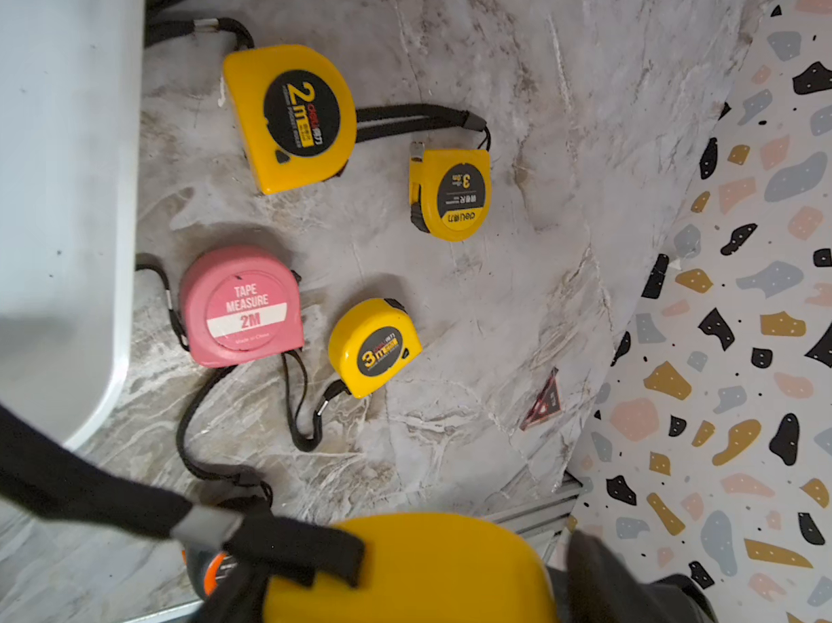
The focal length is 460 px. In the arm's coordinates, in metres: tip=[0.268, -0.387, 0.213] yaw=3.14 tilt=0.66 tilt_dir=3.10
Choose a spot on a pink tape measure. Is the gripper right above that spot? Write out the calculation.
Pink tape measure: pixel (240, 300)
Where the gripper would land: (199, 264)
Error right in the picture ~ 0.014 m
Error up in the picture ~ -0.021 m
Picture right, in the arm's axes = (cos(yaw), sin(yaw)) = (cos(3.14), sin(3.14)) = (-1.000, 0.002)
Picture up, in the arm's axes = (-sin(yaw), cos(yaw)) = (-0.002, -1.000)
Move = error right * picture right + error up * picture up = 0.014 * (-1.000, 0.002) + (-0.021) * (-0.002, -1.000) = (-0.014, 0.021) m
New position = tip + move = (0.268, -0.387) + (-0.014, 0.021) = (0.254, -0.366) m
Distance to move = sqrt((-0.014)**2 + 0.021**2) = 0.025 m
Lined up (within 0.02 m)? 0.025 >= 0.02, so no
